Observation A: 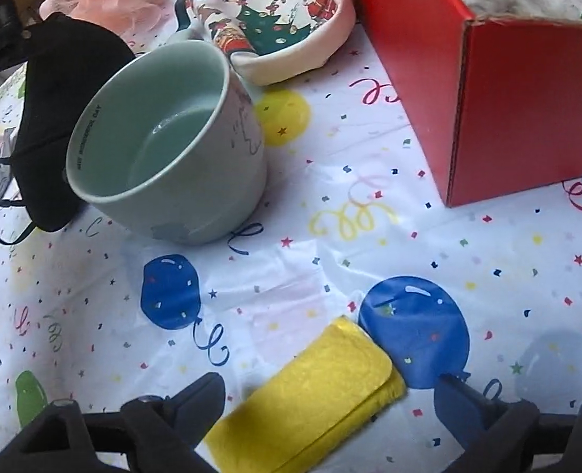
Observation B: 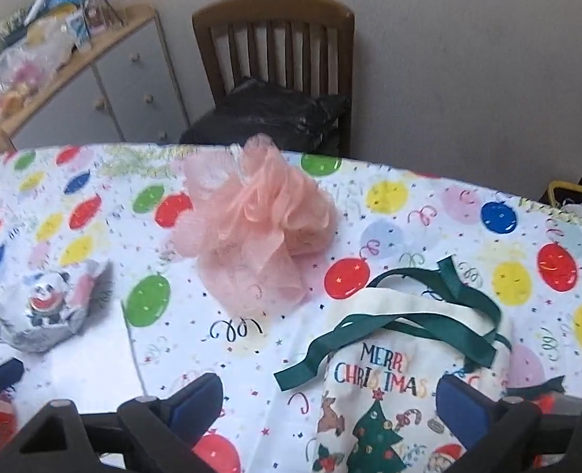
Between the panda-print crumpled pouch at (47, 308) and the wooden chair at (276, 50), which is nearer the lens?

The panda-print crumpled pouch

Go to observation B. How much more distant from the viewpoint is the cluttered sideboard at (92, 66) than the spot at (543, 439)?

71.5 cm

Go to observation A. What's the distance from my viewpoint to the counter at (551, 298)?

14.7 cm

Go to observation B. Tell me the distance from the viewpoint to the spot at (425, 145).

110.9 cm

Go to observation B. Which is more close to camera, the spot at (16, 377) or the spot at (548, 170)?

The spot at (16, 377)

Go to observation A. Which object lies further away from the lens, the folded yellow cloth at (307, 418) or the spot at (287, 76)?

The spot at (287, 76)

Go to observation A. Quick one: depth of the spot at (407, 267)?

17.3 cm

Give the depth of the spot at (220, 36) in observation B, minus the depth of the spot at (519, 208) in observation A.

81.9 cm

